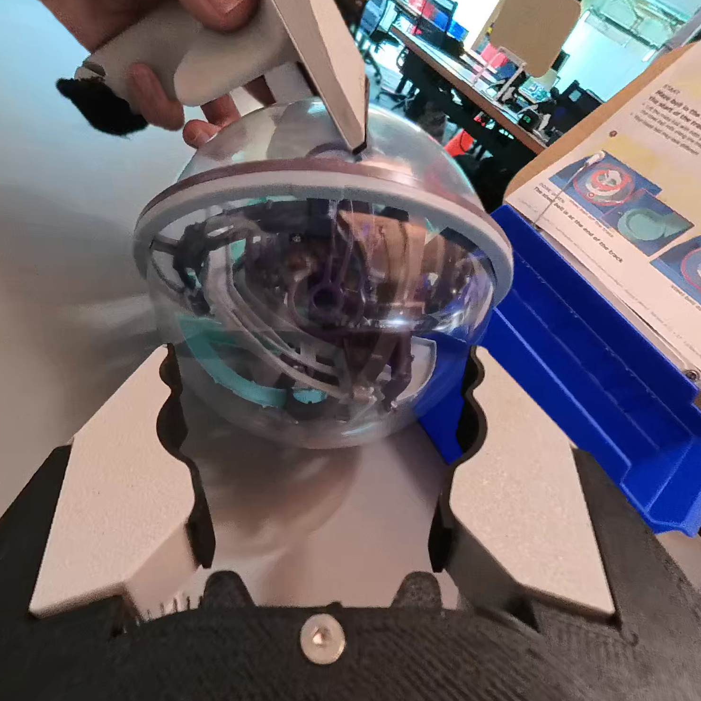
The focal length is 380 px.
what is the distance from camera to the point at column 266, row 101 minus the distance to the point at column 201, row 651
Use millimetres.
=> approx. 162 mm
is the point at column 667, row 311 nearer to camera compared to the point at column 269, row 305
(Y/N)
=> N
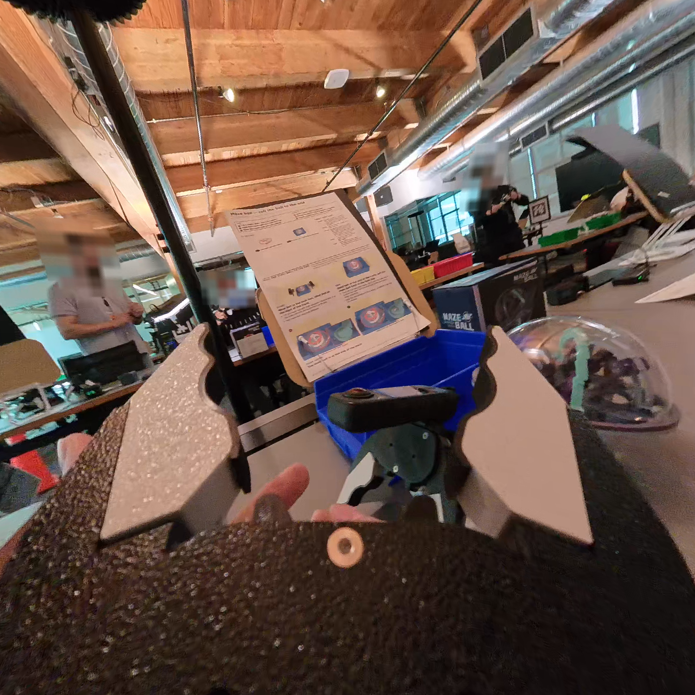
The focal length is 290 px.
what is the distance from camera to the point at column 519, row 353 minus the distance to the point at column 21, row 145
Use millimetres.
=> approx. -3007 mm
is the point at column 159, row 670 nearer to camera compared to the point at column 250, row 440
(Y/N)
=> Y
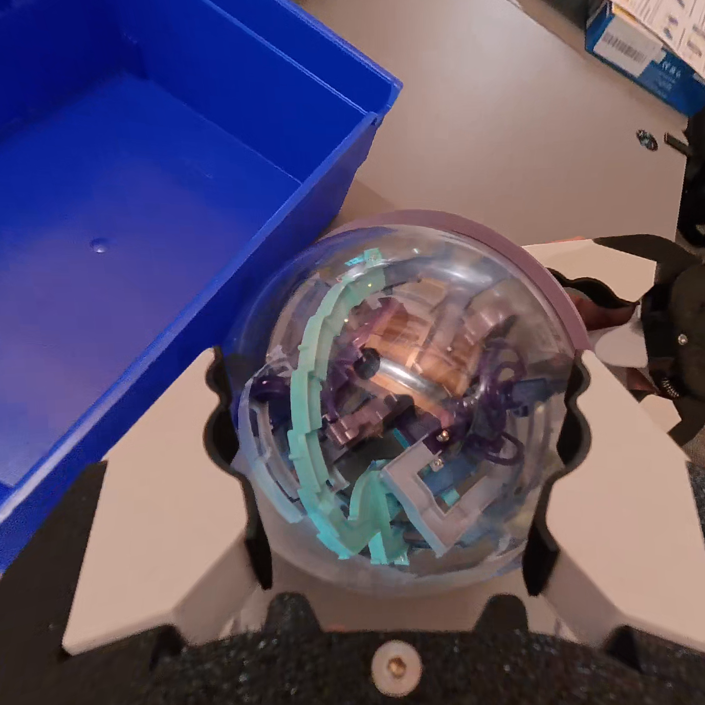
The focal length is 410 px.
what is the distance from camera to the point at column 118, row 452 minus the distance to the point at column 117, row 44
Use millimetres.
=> approx. -235 mm
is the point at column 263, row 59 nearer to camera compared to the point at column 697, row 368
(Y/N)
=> N
